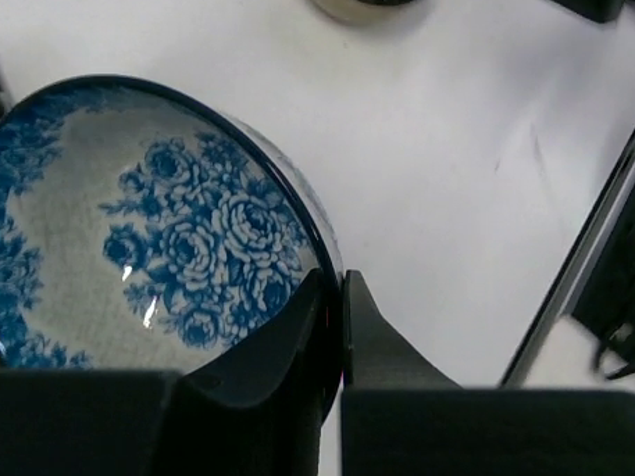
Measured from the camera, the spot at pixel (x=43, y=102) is 6.0 in away.
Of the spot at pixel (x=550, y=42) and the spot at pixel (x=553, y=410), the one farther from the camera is the spot at pixel (x=550, y=42).
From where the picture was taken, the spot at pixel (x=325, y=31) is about 16.6 in away.
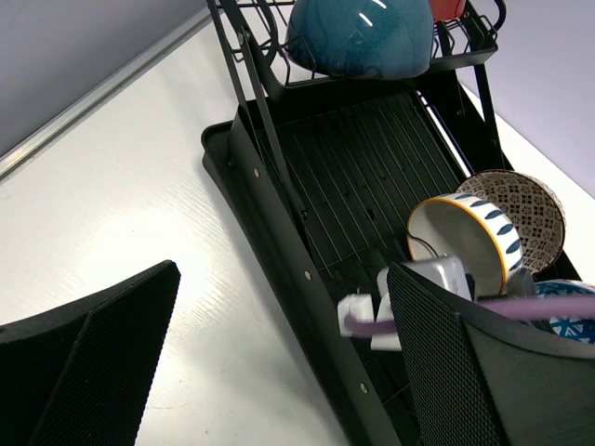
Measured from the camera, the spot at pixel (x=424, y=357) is 4.2 in away.
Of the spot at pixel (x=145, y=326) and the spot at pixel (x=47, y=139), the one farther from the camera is the spot at pixel (x=47, y=139).
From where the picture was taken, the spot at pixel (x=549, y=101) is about 21.3 in away.
